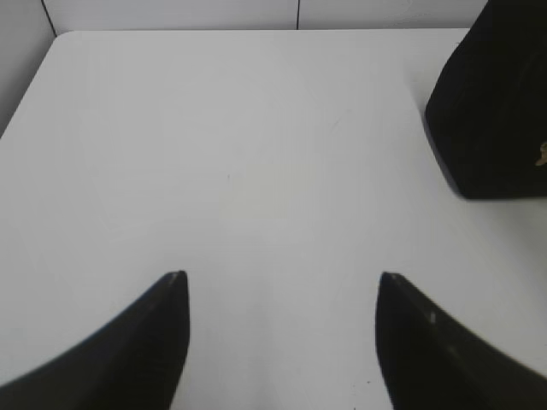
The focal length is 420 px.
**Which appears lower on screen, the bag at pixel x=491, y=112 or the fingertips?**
the fingertips

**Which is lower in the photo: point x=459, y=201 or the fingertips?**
the fingertips

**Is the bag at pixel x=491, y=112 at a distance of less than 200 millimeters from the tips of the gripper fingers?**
no

